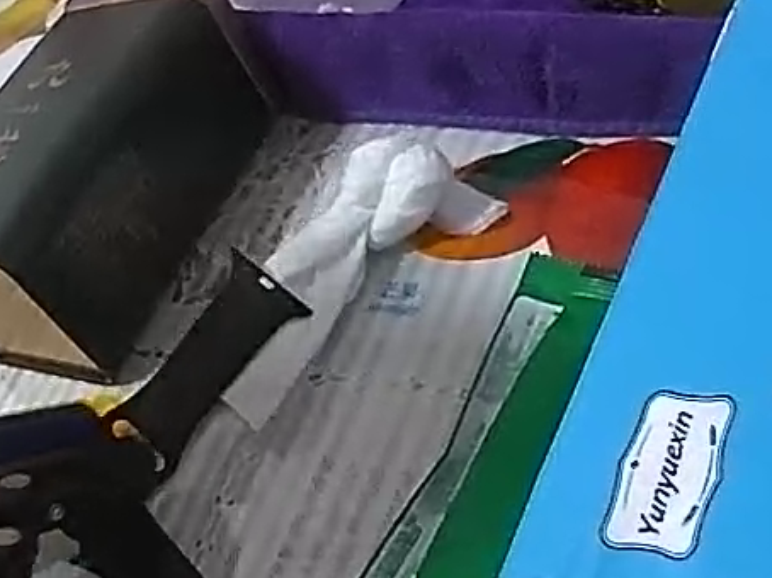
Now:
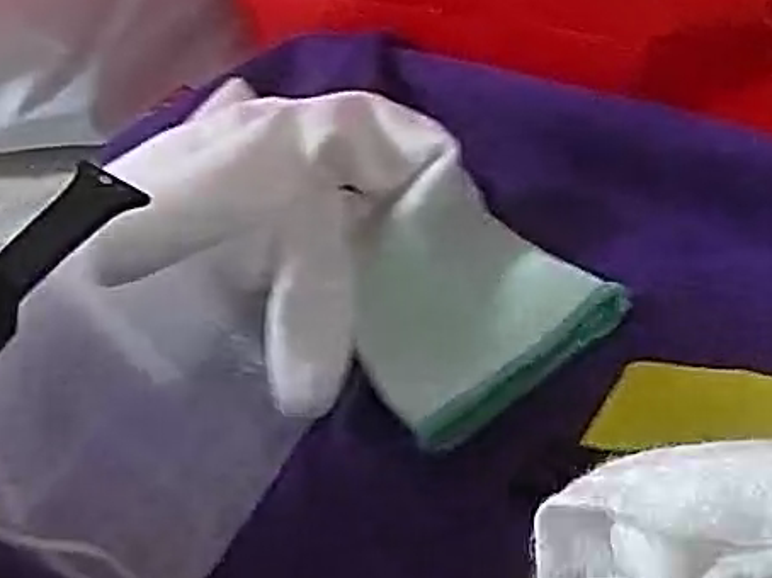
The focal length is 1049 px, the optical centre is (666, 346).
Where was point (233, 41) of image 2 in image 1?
out of view
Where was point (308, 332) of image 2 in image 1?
out of view
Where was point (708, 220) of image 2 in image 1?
out of view
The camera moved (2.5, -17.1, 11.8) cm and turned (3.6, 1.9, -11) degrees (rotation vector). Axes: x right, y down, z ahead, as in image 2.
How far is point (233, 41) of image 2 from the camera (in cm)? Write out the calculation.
Match in image 1: out of view, so can't triangulate
Depth ≈ 39.2 cm
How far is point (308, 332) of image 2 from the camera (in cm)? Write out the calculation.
Match in image 1: out of view, so can't triangulate
Depth ≈ 25.6 cm
